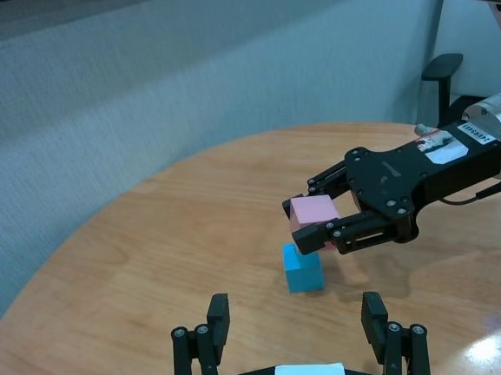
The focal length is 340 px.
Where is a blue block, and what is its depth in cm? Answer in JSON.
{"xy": [304, 268], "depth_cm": 27.5}
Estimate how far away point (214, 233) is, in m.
0.374
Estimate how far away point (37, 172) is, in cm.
38.9
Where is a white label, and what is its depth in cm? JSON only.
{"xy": [475, 132], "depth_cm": 23.6}
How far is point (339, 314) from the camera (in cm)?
27.0
